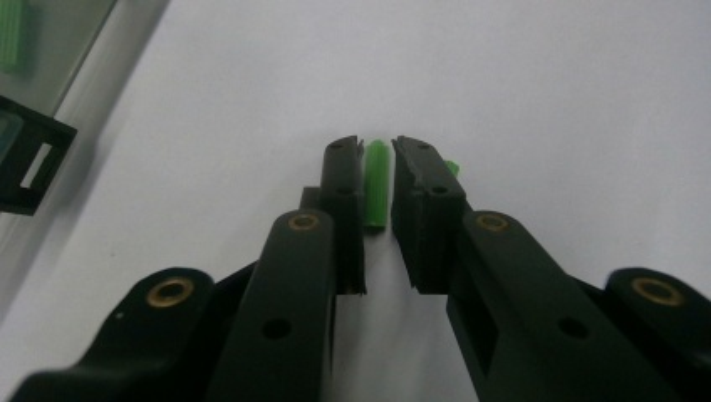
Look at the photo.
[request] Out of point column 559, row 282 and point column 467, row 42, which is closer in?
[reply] Point column 559, row 282
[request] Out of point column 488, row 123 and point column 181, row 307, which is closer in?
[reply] Point column 181, row 307
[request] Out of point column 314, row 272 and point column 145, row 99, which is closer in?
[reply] Point column 314, row 272
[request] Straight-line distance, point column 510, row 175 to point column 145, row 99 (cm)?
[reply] 11.4 centimeters
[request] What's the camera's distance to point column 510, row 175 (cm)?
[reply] 11.1 centimeters
